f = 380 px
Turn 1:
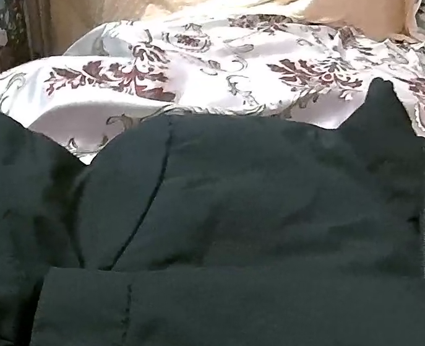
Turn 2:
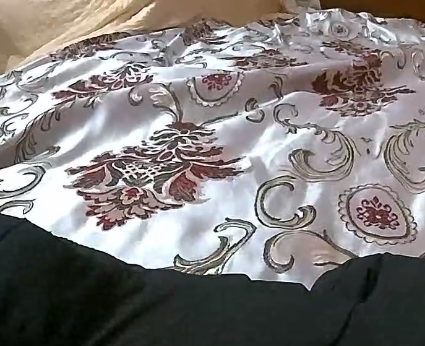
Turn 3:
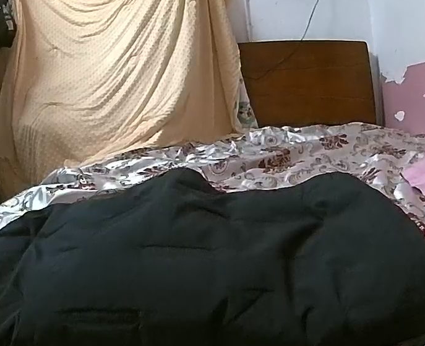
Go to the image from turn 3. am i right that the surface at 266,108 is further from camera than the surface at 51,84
yep
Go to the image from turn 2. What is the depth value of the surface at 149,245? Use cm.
24.6
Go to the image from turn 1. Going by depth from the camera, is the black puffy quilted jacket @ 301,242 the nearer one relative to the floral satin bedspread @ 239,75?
yep
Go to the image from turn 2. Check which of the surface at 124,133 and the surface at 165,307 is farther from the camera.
surface at 124,133
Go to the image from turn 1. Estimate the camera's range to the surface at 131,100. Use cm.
35.8
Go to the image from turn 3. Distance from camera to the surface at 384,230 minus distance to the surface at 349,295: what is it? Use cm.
5.4
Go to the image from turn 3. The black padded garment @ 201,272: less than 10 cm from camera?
nope
